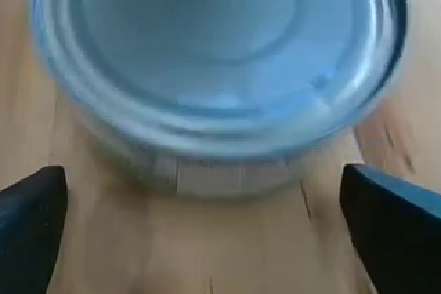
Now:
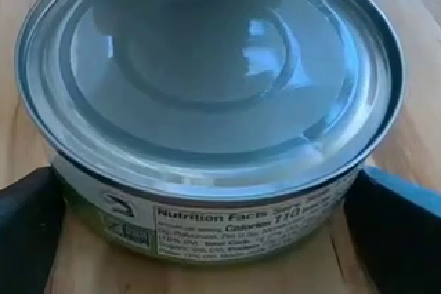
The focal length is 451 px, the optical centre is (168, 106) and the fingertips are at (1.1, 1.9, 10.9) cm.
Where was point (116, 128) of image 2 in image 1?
[129, 83]
